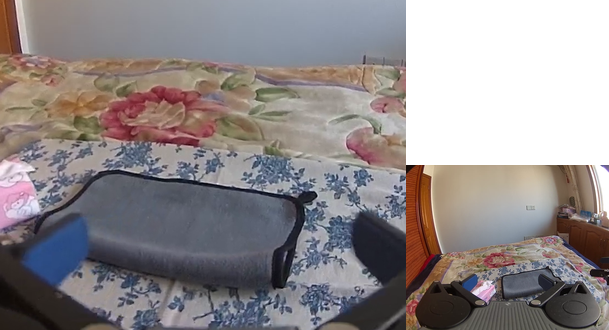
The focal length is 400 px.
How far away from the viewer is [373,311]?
63 mm

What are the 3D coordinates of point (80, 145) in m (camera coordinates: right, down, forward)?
(-0.216, -0.031, 0.693)

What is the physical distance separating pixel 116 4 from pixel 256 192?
61.01 inches

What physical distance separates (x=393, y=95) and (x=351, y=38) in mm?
848

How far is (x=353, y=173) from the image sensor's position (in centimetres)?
57.5

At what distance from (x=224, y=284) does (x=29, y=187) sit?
0.275 m

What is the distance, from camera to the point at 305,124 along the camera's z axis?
762mm

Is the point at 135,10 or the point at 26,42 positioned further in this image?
the point at 26,42

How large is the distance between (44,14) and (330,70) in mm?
1605

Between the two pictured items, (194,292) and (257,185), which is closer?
(194,292)

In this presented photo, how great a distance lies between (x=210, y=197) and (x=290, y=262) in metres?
0.158

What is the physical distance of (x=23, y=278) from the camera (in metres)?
0.074

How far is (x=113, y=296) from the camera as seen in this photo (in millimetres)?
396

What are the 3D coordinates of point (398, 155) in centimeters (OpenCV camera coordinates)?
(33.5, -1.1, 64.2)

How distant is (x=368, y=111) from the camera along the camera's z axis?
79.4 cm

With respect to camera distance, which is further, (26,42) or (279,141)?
(26,42)

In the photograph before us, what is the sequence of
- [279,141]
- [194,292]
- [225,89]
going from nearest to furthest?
1. [194,292]
2. [279,141]
3. [225,89]

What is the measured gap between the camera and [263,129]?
760 millimetres

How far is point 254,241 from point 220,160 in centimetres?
20.4

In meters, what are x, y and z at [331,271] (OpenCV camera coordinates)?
(0.138, 0.118, 0.415)

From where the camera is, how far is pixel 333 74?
0.934 metres

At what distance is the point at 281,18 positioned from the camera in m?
1.619

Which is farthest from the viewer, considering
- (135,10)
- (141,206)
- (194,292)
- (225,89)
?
(135,10)
